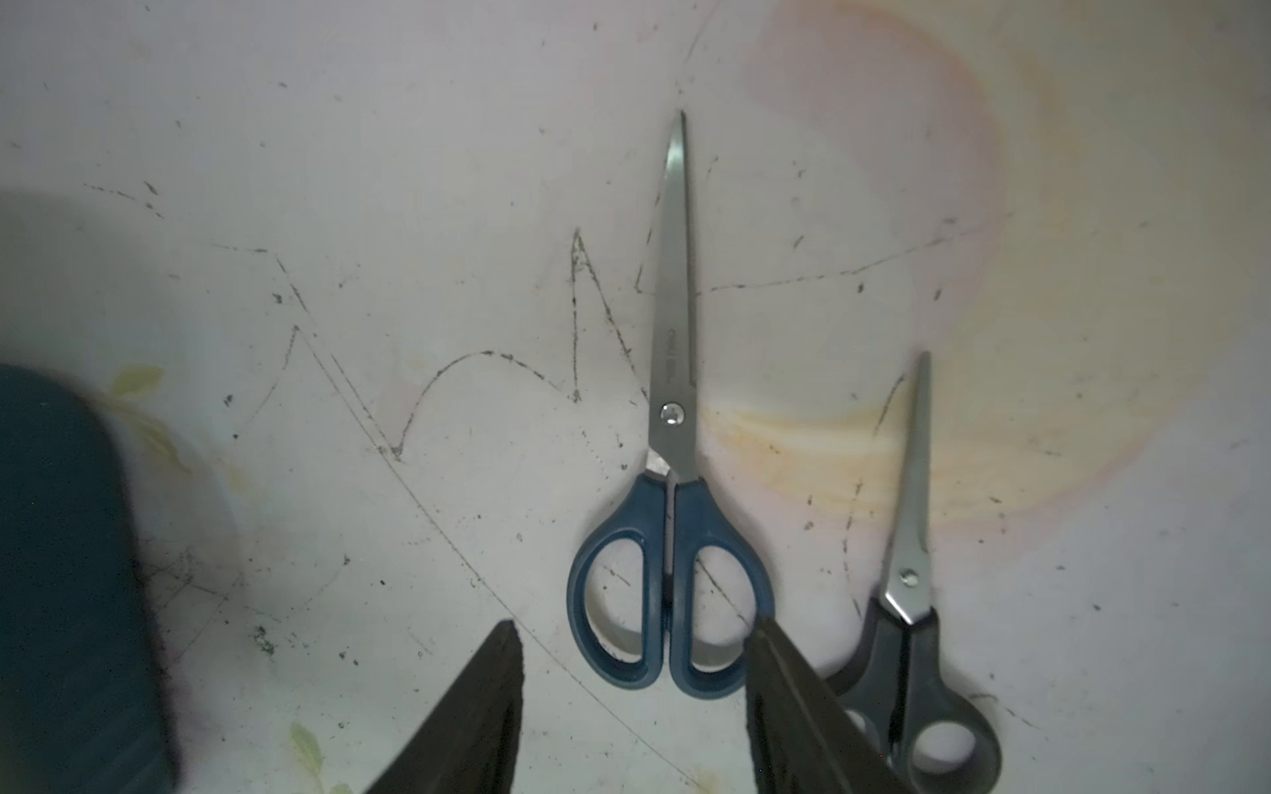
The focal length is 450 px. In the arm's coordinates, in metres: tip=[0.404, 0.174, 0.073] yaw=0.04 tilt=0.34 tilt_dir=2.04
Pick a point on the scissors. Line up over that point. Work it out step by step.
Scissors: pixel (637, 522)
Spot straight below the gripper: (654, 534)
Gap right in the image ≈ -0.006 m
Gap up in the image ≈ 0.003 m
Image right, in the arm's axes = (cos(yaw), sin(yaw)) = (cos(0.04), sin(0.04)) = (0.999, 0.040)
Image up, in the arm's axes = (-sin(yaw), cos(yaw)) = (-0.040, 0.999)
Move = gap right × image right + gap up × image up = -0.006 × (0.999, 0.040) + 0.003 × (-0.040, 0.999) = (-0.006, 0.003) m
New position = tip + move = (0.404, 0.174) + (-0.006, 0.003) = (0.398, 0.177) m
Distance to move = √((-0.006)² + 0.003²) = 0.007 m
Lined up to begin with (within 0.02 m)? 0.007 < 0.02, so yes
